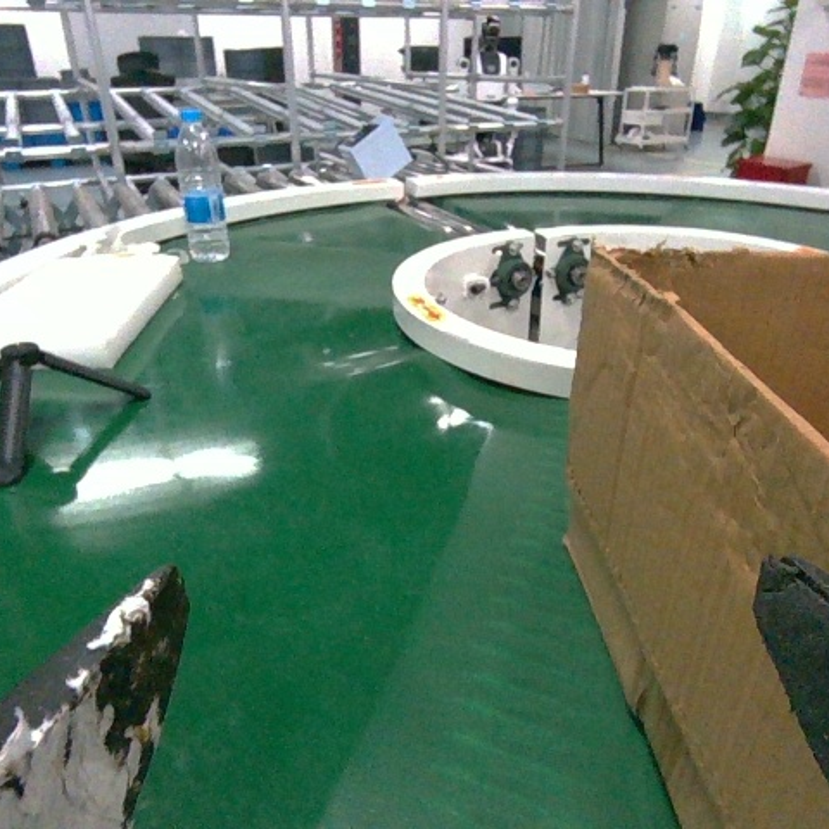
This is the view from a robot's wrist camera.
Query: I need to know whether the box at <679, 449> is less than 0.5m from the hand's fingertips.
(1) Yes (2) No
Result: 1
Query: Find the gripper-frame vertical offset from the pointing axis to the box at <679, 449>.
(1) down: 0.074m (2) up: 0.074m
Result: 1
